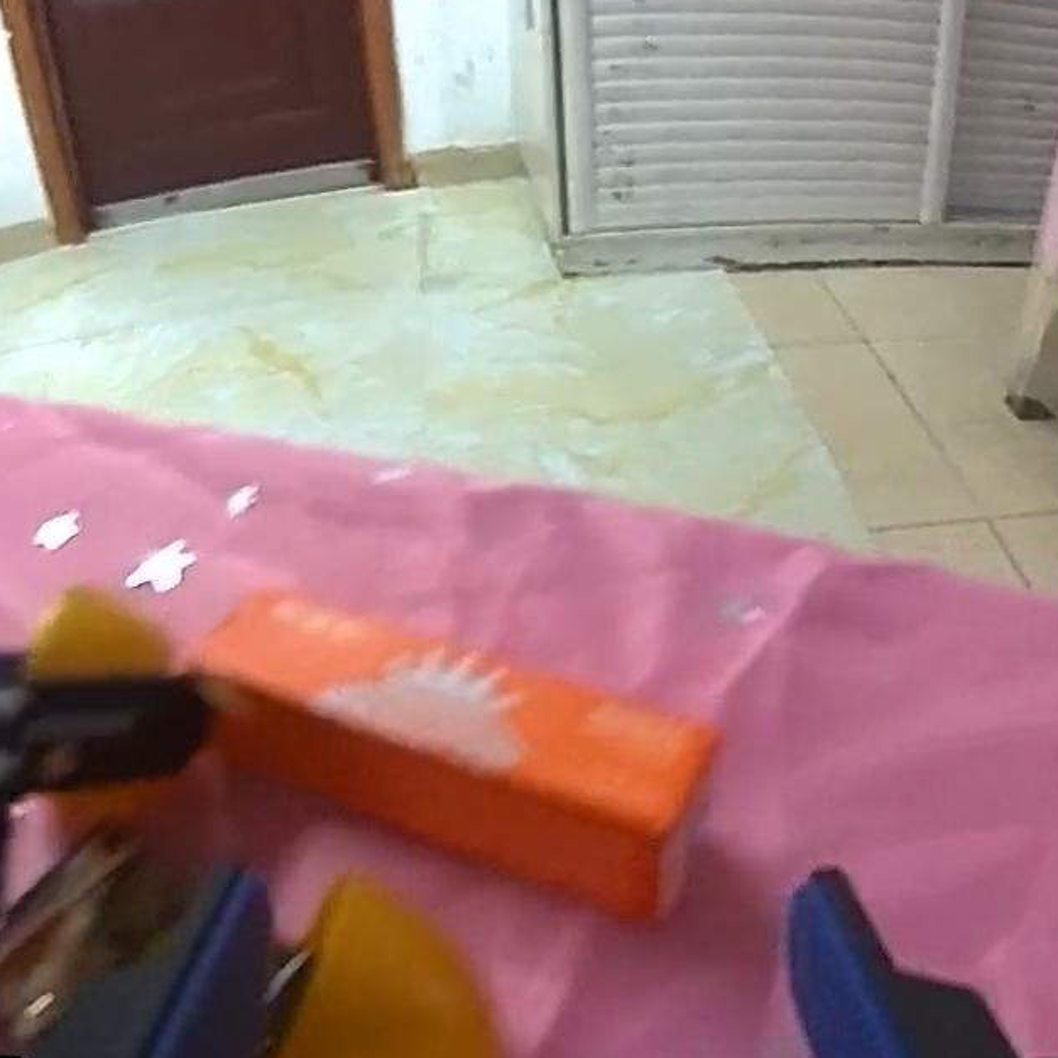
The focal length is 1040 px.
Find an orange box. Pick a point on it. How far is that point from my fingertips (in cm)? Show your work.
Where the fingertips would meet: at (539, 929), depth ≈ 12.9 cm
Orange box: at (561, 785), depth ≈ 15.8 cm
Forward = object depth - fingertip depth = 15.8 - 12.9 = 2.9 cm
Right of the fingertips ≈ 0.4 cm
Down from the fingertips ≈ -1.5 cm
Distance = √(forward² + right² + down²) = √(2.9² + 0.4² + (-1.5)²) = 3.3 cm
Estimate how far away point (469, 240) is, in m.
2.06
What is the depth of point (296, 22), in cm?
204.8
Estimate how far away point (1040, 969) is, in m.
0.15
